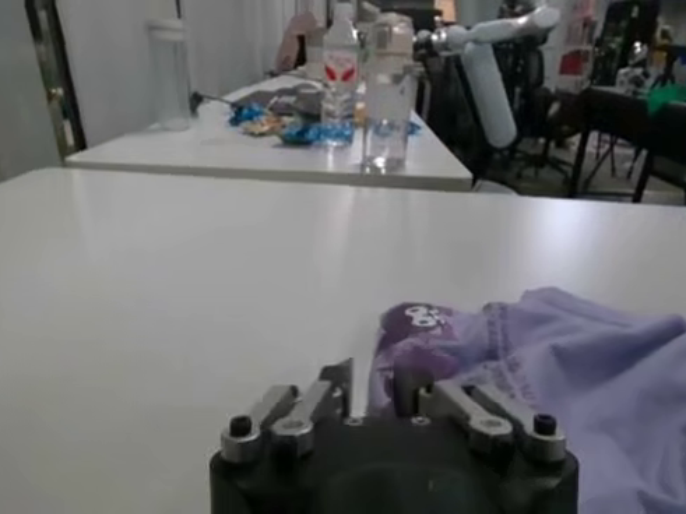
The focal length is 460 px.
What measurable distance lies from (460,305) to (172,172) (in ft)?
1.564

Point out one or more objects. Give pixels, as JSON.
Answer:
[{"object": "shirt", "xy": [630, 391]}]

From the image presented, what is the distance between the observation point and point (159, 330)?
0.292 meters

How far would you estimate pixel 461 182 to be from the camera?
62.8 cm

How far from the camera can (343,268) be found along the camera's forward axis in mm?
375

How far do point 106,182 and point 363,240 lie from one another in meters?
0.346

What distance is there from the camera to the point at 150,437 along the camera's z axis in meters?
0.214

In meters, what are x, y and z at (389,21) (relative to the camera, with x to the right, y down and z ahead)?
(0.061, -0.310, 0.603)

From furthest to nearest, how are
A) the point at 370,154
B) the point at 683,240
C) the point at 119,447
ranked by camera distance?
the point at 370,154, the point at 683,240, the point at 119,447

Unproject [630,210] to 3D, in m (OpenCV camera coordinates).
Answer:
(0.338, -0.055, 0.527)

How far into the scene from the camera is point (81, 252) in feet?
1.276

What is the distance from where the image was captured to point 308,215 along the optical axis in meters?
0.484

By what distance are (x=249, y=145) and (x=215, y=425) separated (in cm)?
61.5

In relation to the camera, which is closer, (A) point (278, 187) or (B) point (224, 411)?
(B) point (224, 411)

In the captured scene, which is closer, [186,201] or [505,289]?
[505,289]

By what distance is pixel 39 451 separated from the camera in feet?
0.675

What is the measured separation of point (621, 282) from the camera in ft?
1.186

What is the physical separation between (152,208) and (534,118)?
321.0 centimetres
